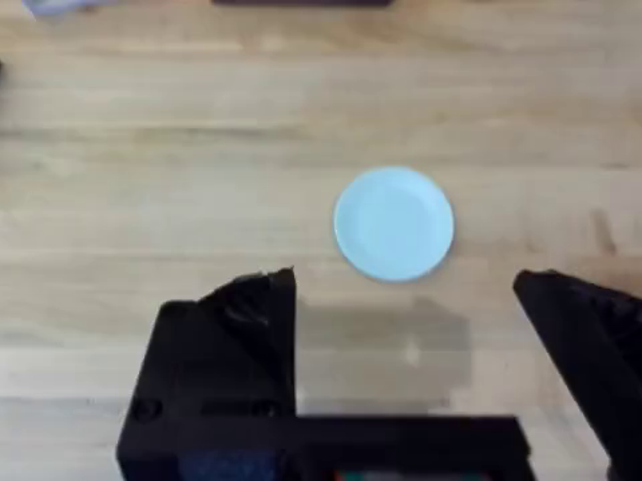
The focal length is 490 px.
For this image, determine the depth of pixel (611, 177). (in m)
About 0.499m.
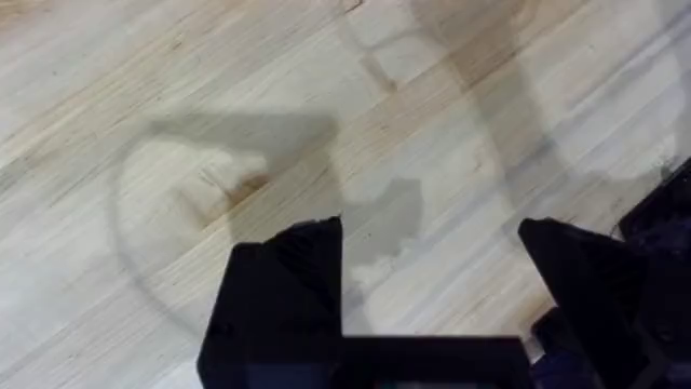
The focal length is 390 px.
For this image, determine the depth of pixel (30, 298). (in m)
About 0.339m.
